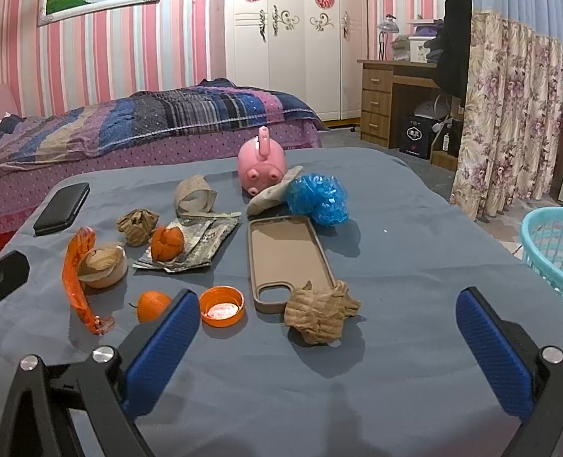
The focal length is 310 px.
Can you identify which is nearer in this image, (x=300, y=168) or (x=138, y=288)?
(x=138, y=288)

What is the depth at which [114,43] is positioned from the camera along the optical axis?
2.33 meters

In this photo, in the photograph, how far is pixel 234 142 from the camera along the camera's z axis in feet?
4.31

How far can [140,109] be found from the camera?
4.390ft

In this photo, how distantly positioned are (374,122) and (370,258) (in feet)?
8.01

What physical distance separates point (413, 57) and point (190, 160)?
2092 millimetres

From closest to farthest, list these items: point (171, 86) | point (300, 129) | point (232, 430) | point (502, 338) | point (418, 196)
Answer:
point (502, 338)
point (232, 430)
point (418, 196)
point (300, 129)
point (171, 86)

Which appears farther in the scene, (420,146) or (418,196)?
(420,146)

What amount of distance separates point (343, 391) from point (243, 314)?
10.8cm

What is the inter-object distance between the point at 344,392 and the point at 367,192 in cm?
32.6

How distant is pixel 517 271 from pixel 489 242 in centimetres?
6.2

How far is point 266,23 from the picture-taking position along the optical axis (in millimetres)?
2349

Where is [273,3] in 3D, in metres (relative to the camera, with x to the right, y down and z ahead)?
(-0.151, -2.034, 2.277)

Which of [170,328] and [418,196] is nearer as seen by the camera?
[170,328]

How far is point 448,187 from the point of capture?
165.6cm

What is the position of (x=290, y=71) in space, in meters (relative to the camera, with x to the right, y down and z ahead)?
(0.049, -1.476, 2.655)

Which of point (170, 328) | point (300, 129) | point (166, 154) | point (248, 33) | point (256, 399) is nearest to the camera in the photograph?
point (170, 328)

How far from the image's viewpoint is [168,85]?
2791mm

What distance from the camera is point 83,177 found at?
1.879 ft

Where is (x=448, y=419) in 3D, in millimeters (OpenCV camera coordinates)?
(103, 131, 153)

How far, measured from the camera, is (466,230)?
13.44 inches

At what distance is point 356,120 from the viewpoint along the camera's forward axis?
3.16 metres

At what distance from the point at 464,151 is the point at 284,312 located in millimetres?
1195
